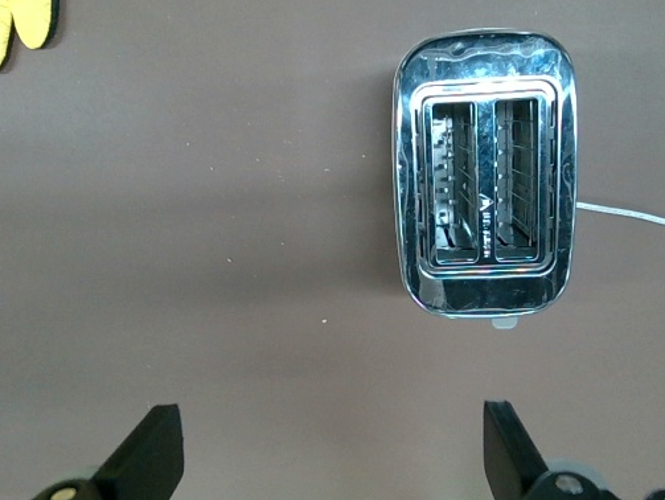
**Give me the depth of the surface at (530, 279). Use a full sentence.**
The range from the camera to the surface at (530, 279) is 43.7 centimeters.

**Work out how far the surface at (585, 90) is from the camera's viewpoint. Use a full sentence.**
Seen from the camera, the surface at (585, 90) lies at a depth of 55.5 centimeters.

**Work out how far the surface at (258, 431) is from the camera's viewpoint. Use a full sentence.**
Along the camera's viewing axis, the surface at (258, 431) is 71.8 centimeters out.

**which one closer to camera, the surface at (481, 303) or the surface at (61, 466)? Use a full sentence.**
Checking the surface at (481, 303) against the surface at (61, 466), the one with less depth is the surface at (481, 303).

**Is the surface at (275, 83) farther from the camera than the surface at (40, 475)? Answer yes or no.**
No.

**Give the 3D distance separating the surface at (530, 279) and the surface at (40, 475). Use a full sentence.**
As the crow flies, the surface at (530, 279) to the surface at (40, 475) is 75.3 centimeters.

